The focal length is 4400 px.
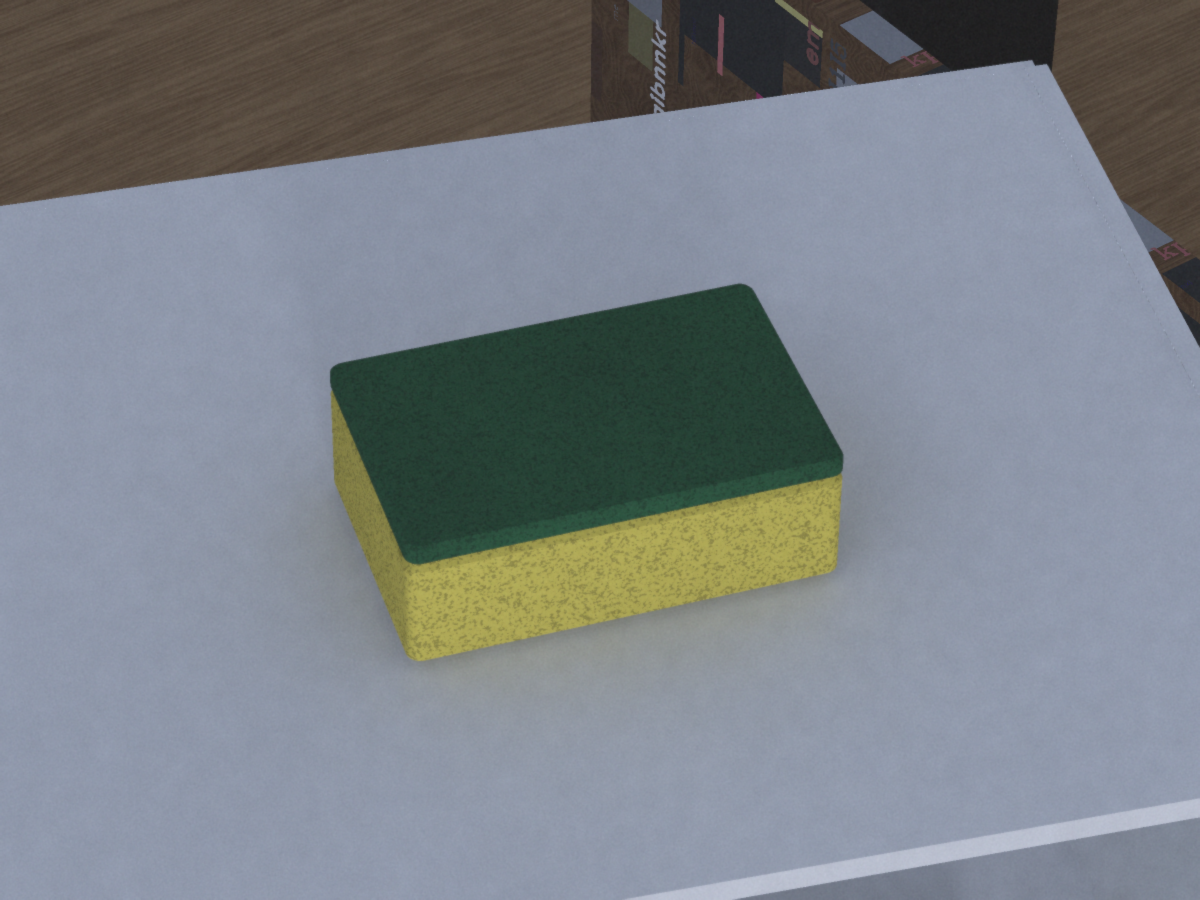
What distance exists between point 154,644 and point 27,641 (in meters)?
0.032

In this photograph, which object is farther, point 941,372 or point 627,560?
point 941,372

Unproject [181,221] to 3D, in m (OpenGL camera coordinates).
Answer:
(-0.116, 0.063, -1.222)

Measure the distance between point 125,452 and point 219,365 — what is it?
4.2 centimetres

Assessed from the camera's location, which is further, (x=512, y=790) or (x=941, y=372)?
(x=941, y=372)

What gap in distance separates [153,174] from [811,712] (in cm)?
277.5

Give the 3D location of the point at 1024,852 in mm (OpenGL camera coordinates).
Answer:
(131, -124, -1353)

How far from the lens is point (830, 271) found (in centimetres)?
120.8

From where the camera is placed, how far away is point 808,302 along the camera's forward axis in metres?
1.198

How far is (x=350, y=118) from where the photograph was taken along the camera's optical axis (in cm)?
386.6

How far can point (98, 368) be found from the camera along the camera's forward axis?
1.175 metres

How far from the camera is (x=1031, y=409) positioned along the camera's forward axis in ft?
3.825

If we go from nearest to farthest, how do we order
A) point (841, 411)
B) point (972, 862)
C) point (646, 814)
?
point (646, 814)
point (841, 411)
point (972, 862)

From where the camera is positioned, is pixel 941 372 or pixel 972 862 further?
pixel 972 862

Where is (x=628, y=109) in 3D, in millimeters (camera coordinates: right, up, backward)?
(15, 174, -2255)

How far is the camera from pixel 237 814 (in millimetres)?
1052

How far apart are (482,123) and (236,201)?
8.669 feet

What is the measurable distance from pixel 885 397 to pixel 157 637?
20.8cm

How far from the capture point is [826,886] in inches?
52.83

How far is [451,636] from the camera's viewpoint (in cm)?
108.7

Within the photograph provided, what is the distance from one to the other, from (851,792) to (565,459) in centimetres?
11.0

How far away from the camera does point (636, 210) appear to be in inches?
48.34

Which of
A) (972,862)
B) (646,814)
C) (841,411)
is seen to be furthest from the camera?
(972,862)
